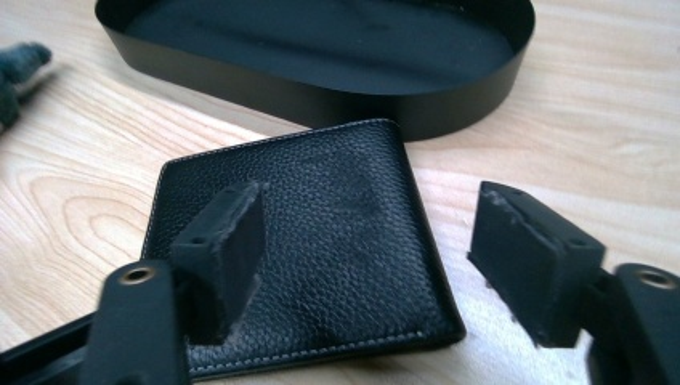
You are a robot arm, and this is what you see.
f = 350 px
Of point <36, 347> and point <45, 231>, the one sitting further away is point <45, 231>.
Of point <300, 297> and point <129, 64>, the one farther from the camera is point <129, 64>.
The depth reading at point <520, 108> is 18.4 cm.
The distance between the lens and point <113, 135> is 19.9 cm.
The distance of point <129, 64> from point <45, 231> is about 13.2 cm.
